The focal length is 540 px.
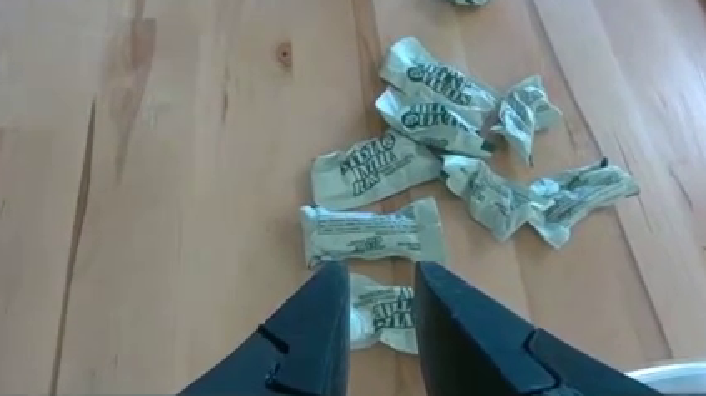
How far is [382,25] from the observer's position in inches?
10.94

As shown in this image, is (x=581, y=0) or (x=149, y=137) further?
(x=581, y=0)

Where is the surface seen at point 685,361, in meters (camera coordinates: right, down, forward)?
(0.131, 0.065, 0.216)

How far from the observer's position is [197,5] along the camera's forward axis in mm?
265

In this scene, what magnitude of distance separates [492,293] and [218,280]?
106 mm

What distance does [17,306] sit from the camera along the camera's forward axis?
0.608ft

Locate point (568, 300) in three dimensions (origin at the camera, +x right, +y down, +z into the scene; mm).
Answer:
(87, 41, 221)

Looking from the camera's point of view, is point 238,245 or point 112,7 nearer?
point 238,245

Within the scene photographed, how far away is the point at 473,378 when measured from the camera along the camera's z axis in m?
0.076

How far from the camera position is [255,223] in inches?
8.44

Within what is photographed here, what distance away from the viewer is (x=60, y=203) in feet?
0.674

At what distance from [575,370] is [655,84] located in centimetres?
27.3

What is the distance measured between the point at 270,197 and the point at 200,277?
1.68 inches

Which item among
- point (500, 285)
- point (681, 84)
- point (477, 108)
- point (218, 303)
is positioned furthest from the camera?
point (681, 84)

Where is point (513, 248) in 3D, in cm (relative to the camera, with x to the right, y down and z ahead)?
(6.7, 2.1, 22.8)

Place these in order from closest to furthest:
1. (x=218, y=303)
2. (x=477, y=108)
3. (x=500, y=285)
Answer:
(x=218, y=303) < (x=500, y=285) < (x=477, y=108)

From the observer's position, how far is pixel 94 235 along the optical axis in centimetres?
20.2

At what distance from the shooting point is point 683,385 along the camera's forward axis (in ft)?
0.690

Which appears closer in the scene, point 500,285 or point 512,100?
point 500,285

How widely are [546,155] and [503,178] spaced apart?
0.029 meters

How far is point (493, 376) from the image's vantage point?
69 millimetres

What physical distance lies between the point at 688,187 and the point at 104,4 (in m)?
0.292

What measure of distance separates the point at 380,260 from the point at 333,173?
1.60 inches
